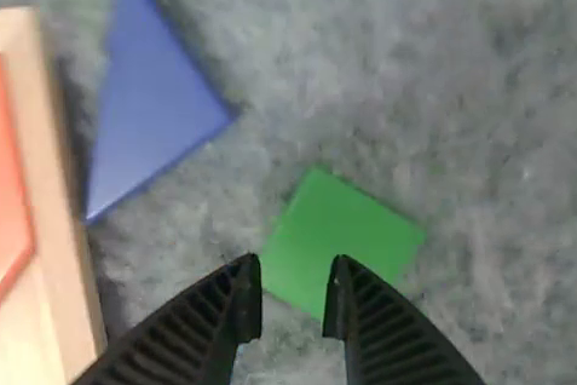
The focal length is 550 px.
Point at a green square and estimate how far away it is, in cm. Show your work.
Location: (346, 230)
Endpoints: (301, 310), (370, 197)
Apparent size = sqrt((370 - 301)^2 + (310 - 197)^2) = 132 px
Physical size: about 3.6 cm
Depth = focal length * physical size / apparent size = 550 * 3.6 / 132 = 15.0 cm
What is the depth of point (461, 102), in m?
0.15
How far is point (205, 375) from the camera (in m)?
0.09
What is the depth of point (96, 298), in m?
0.15
